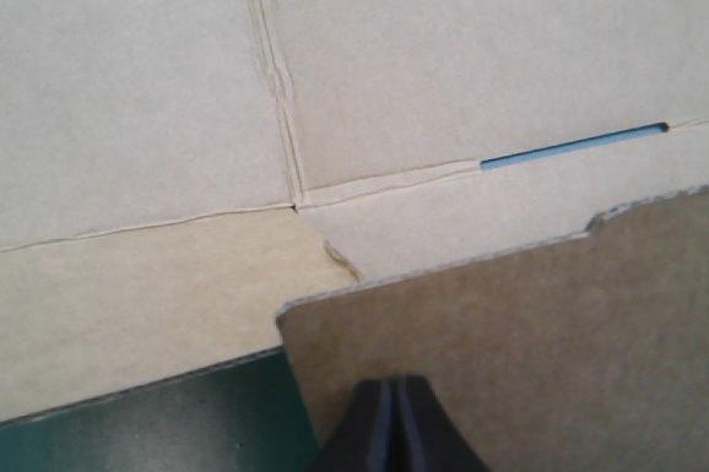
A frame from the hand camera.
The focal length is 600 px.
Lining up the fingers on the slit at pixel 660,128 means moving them 0.086 meters right and 0.044 meters up.
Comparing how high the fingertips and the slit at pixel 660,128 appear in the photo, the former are lower.
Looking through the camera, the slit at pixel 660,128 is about 0.195 meters away.
